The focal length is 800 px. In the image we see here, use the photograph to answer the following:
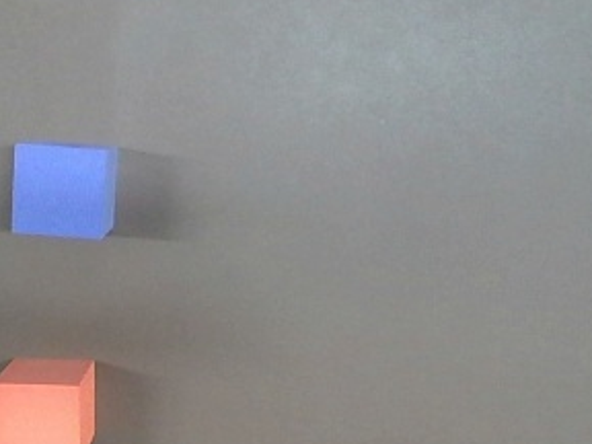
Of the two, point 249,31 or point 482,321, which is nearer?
point 249,31

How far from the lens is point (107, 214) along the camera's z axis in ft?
1.74

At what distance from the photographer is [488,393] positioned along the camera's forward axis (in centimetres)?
62.0

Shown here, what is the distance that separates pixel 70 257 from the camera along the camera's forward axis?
1.909ft

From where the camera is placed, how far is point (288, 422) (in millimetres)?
613

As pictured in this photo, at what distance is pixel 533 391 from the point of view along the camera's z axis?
622 millimetres

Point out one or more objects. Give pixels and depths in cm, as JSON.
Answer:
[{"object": "orange block", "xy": [44, 412], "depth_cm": 54.0}, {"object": "purple block", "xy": [64, 192], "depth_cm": 51.7}]

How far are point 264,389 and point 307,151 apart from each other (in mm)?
185

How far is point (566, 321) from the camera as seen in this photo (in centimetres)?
61.5

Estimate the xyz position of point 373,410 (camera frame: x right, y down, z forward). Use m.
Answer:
(0.058, 0.145, 0.616)

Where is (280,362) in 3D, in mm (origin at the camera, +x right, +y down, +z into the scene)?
(-13, 108, 605)

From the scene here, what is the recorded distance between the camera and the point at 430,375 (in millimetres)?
614

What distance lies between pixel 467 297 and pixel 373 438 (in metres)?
0.13

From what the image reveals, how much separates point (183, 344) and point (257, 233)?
10.2 cm

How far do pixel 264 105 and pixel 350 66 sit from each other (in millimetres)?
67

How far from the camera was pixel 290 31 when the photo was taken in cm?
56.8
